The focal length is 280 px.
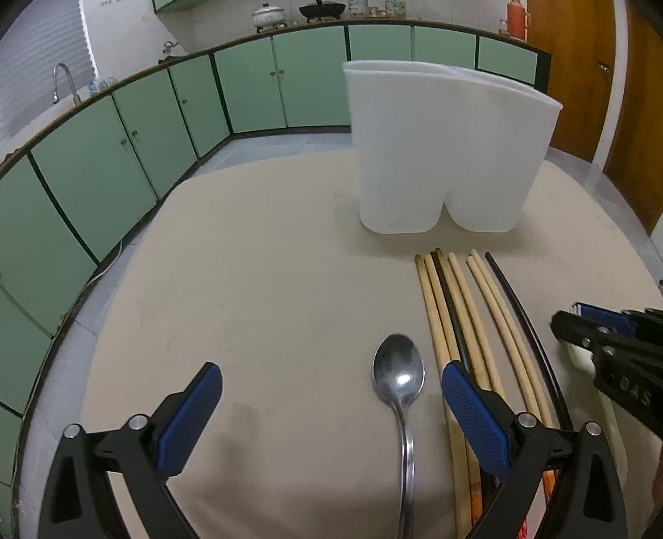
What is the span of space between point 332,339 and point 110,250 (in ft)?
4.544

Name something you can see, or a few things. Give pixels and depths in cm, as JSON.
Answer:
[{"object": "beige counter", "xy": [265, 271], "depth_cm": 19.1}, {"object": "steel spoon", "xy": [399, 396], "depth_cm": 12.0}]

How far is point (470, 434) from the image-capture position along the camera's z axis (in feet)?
0.249

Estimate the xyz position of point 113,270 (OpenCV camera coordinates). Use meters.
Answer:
(-1.030, -0.013, 0.990)

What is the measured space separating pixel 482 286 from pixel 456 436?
3.90 inches

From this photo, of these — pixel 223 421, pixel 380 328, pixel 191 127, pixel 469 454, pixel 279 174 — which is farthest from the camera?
pixel 191 127

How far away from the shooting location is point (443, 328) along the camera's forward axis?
0.148 metres

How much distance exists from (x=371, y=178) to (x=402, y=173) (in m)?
0.020

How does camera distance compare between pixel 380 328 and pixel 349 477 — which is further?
pixel 380 328

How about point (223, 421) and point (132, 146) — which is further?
point (132, 146)

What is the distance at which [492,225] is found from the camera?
0.193m

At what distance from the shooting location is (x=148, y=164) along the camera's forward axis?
1117mm

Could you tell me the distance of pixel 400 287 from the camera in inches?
6.73

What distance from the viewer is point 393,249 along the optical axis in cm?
19.4

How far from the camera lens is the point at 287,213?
23.4cm

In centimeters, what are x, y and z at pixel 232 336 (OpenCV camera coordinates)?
(-6.1, 4.1, 15.7)

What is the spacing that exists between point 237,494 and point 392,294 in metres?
0.147

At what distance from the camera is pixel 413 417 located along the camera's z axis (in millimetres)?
117
